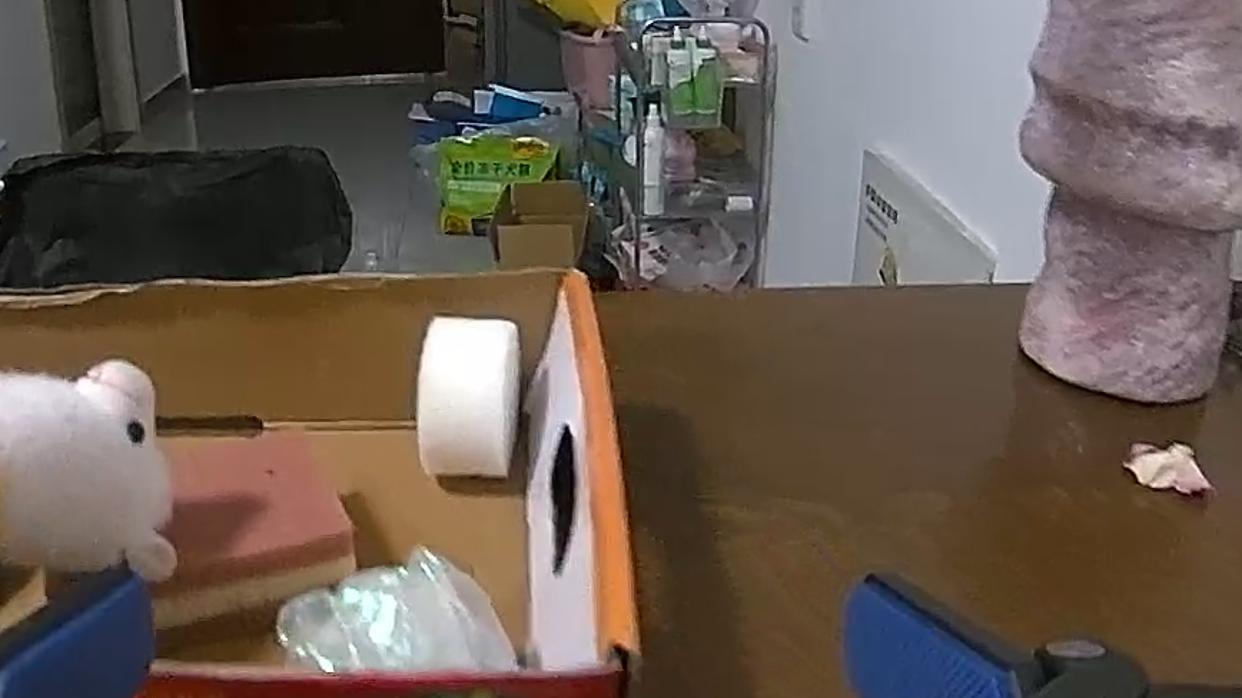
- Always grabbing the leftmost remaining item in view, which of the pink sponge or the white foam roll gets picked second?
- the white foam roll
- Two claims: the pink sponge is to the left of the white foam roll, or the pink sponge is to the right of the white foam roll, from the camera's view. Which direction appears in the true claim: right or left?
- left
